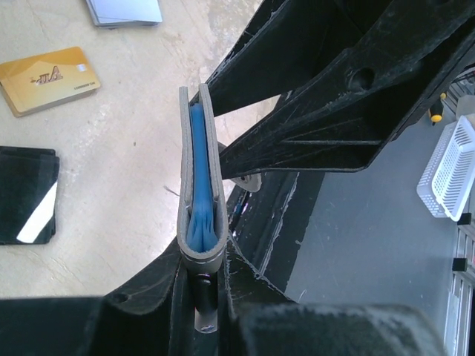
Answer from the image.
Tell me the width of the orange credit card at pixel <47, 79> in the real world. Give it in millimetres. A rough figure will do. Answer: 58mm.
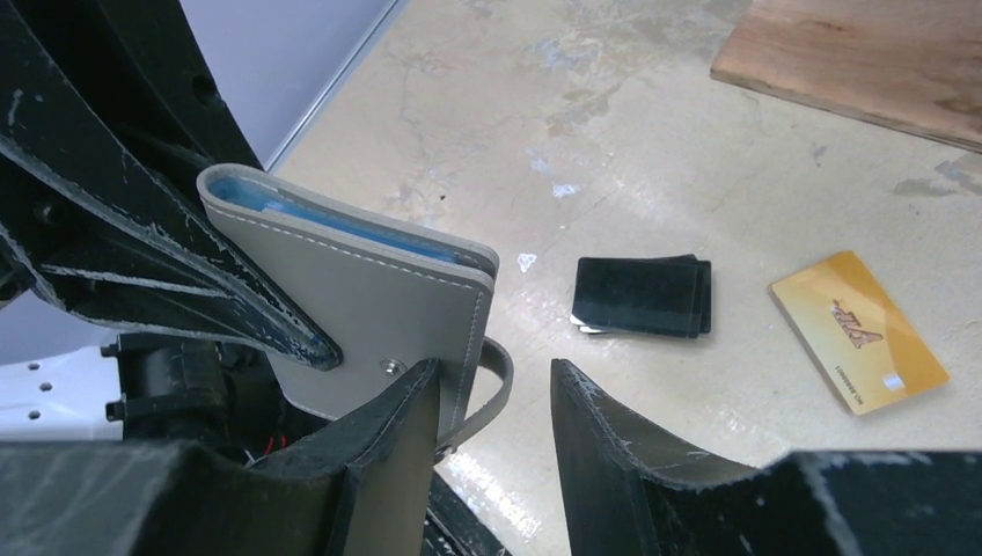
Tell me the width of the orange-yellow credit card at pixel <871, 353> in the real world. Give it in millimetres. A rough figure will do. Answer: 58mm.
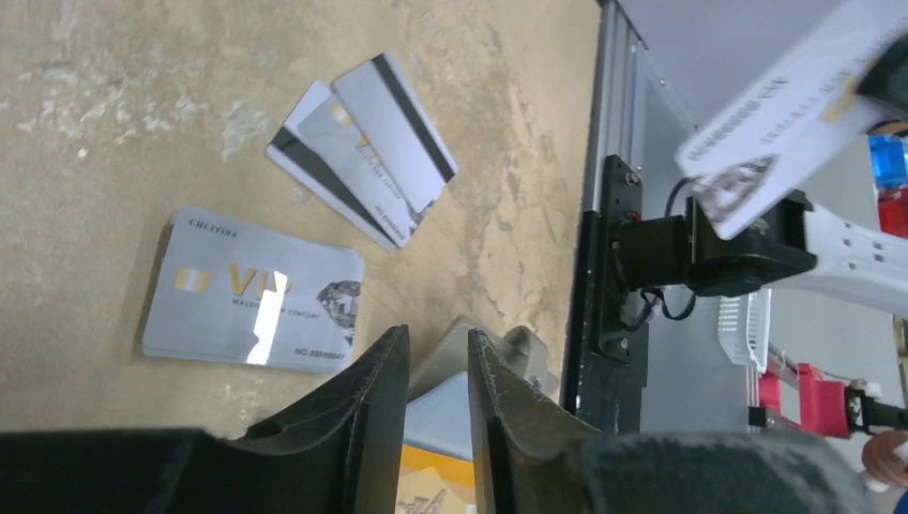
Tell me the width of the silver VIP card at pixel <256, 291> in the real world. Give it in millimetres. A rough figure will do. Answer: 55mm.
